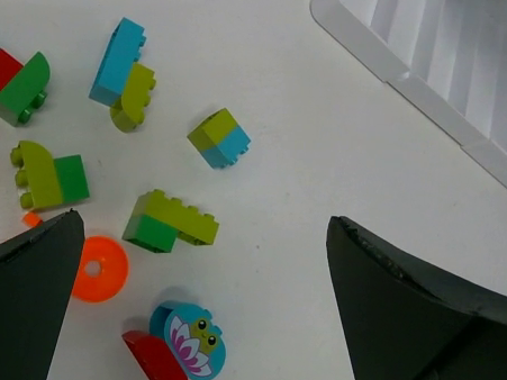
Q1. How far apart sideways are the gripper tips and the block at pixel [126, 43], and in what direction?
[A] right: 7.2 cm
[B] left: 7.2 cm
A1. B

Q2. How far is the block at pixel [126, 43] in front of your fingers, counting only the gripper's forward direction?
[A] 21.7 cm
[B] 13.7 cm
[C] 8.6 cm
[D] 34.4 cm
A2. A

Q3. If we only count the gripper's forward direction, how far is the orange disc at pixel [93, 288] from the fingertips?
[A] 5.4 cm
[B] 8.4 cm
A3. A

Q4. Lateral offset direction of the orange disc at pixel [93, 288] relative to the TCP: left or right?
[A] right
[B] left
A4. B

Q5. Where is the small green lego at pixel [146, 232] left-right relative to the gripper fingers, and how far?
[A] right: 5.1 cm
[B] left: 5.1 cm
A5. B

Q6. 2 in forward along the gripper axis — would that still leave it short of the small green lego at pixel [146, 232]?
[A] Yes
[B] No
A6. A

